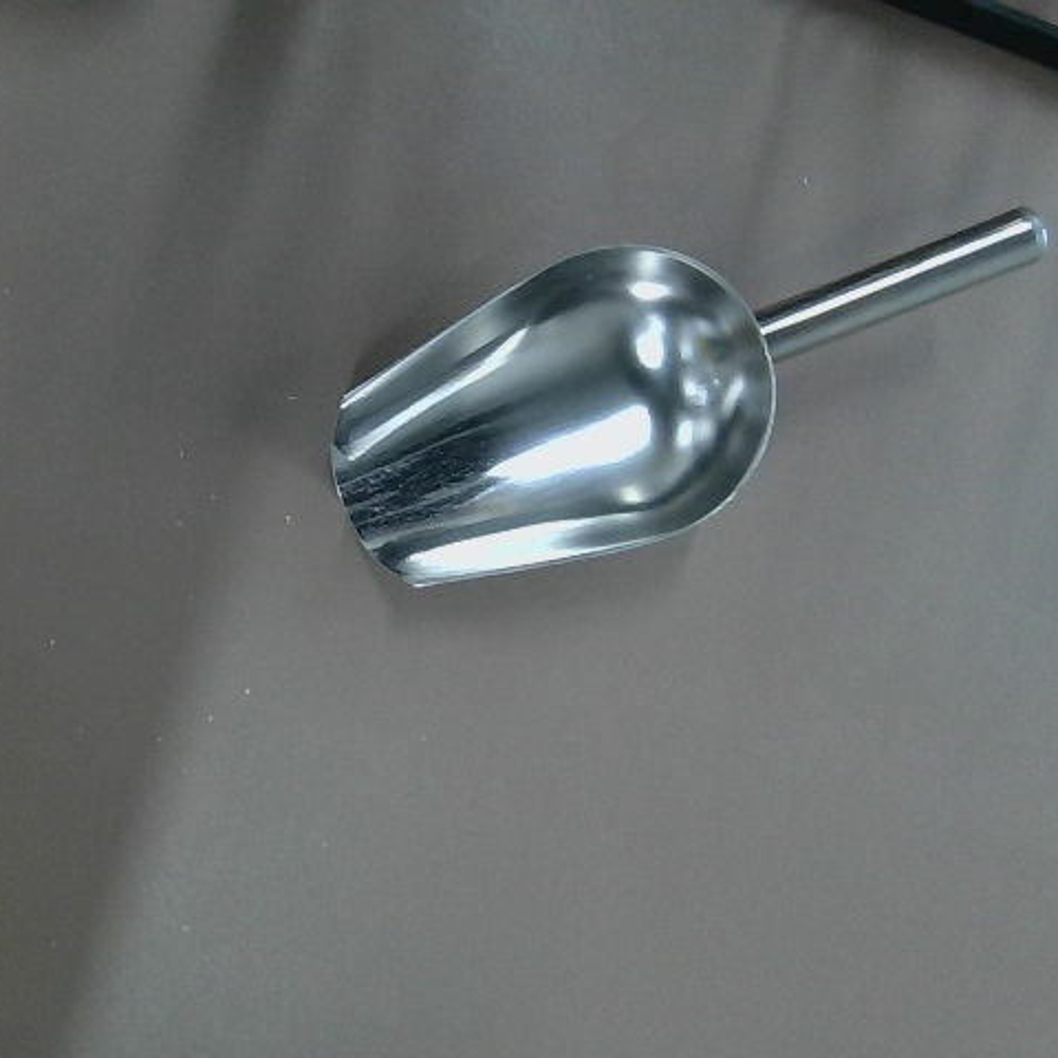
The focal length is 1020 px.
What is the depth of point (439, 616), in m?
0.363
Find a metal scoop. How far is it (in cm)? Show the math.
Pixel: (563, 422)
Endpoints: (628, 247), (749, 472)
Span in pixels = sqrt((749 - 628)**2 + (472 - 247)**2) = 255 px
Real span ~ 8.3 cm
Depth = focal length * real span / span in pixels = 1020 * 8.3 / 255 = 33.2 cm
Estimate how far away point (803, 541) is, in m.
0.369
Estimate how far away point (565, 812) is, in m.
0.365
